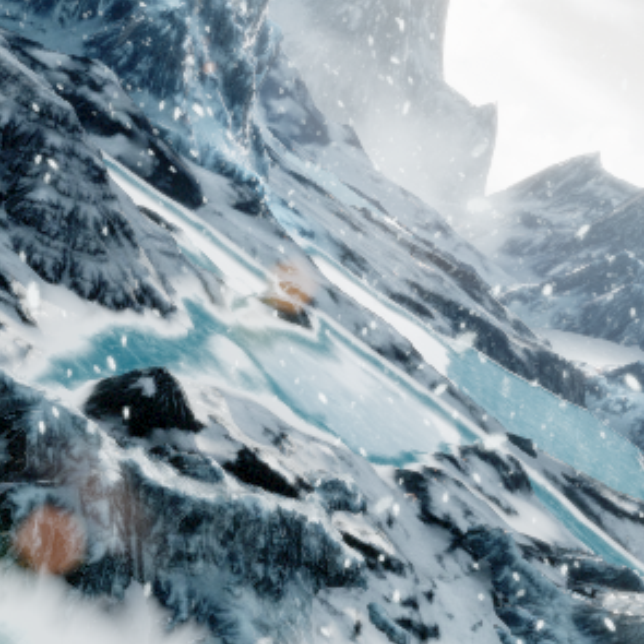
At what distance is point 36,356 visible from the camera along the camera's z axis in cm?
625

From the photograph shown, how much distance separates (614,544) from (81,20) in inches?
765

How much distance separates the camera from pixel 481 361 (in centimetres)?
2684

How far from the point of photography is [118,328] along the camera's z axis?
27.4 ft

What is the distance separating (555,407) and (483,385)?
834cm

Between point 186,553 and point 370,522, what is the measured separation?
3.01 metres

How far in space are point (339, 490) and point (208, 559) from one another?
2.68 m

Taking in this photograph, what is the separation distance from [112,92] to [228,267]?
551 centimetres

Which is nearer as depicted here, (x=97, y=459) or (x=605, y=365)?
(x=97, y=459)

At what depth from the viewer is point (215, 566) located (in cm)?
507

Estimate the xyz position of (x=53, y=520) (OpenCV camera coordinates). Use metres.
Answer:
(-1.77, 1.32, 4.26)

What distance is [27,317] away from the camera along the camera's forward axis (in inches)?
260

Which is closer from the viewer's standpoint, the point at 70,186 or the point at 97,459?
the point at 97,459

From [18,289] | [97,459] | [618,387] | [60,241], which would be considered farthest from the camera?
[618,387]

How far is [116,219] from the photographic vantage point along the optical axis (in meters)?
9.47

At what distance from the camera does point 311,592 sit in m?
5.89

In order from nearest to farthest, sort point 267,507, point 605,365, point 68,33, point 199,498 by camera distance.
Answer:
point 199,498, point 267,507, point 68,33, point 605,365

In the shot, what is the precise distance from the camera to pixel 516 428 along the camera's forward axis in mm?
20833

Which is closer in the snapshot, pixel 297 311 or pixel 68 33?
pixel 297 311

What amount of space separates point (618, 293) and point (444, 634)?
151 feet

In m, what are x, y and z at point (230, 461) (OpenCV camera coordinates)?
(-0.89, 1.35, 6.50)

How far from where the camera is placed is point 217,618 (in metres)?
4.77

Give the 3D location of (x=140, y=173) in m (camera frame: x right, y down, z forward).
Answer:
(-4.09, -3.23, 15.39)
